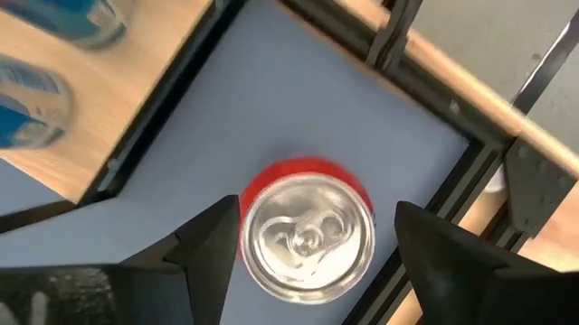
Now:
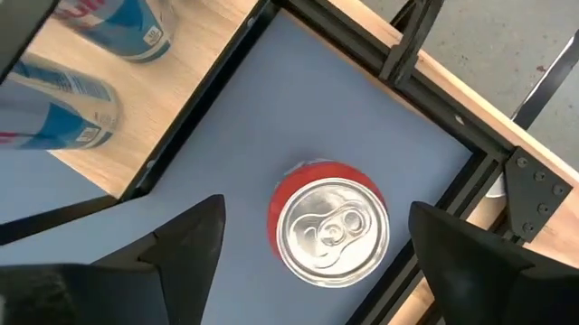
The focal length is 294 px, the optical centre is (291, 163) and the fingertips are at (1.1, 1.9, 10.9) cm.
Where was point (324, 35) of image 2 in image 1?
[305, 17]
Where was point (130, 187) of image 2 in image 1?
[90, 190]
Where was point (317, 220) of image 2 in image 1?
[290, 224]
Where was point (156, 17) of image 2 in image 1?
out of view
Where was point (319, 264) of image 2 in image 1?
[294, 277]
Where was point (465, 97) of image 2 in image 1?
[461, 83]
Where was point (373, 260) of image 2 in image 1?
[356, 271]
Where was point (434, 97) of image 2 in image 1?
[427, 84]
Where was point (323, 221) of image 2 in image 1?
[297, 225]
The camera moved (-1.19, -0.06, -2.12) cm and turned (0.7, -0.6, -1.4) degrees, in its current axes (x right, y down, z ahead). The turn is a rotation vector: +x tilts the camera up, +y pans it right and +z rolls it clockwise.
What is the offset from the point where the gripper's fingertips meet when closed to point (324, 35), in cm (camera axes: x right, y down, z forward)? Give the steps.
Same point in image 1: (305, 17)
Lens distortion: small
Without the rotation = (305, 17) rotated by (-0.7, 0.6, 1.4) degrees = (311, 22)
Disparity in x = 311 - 324 = -13 px
Pixels from centre = 311 - 291 = 20 px
Depth = (focal length · move right - pixels from centre · move ahead) / disparity = (294 · (-1.19) - 20 · (-2.12)) / (-13) = (-349.86 - (-42.4)) / (-13) = -307.46 / (-13) = 23.7 cm
Right of the camera = (x - centre x) · depth / focal length = (324 - 291) · 23.7 / 294 = 2.7 cm
Down from the camera = (y - centre y) · depth / focal length = (35 - 163) · 23.7 / 294 = -10.3 cm
Offset = (right, down, depth) - fingertips = (2.7, -10.3, 23.7) - (1.1, 1.9, 10.9) = (1.6, -12.2, 12.8) cm
Between the fingers? no
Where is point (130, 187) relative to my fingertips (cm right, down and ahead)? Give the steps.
Same point in image 1: (90, 190)
Lens distortion: small
Without the rotation = (90, 190) rotated by (-0.7, 0.6, 1.4) degrees = (94, 189)
Disparity in x = 94 - 130 = -36 px
Pixels from centre = 94 - 291 = -197 px
Depth = (focal length · move right - pixels from centre · move ahead) / disparity = (294 · (-1.19) - (-197) · (-2.12)) / (-36) = (-349.86 - 417.64) / (-36) = -767.5 / (-36) = 21.3 cm
Right of the camera = (x - centre x) · depth / focal length = (130 - 291) · 21.3 / 294 = -11.7 cm
Down from the camera = (y - centre y) · depth / focal length = (187 - 163) · 21.3 / 294 = 1.7 cm
Offset = (right, down, depth) - fingertips = (-11.7, 1.7, 21.3) - (1.1, 1.9, 10.9) = (-12.8, -0.2, 10.4) cm
Between the fingers? no
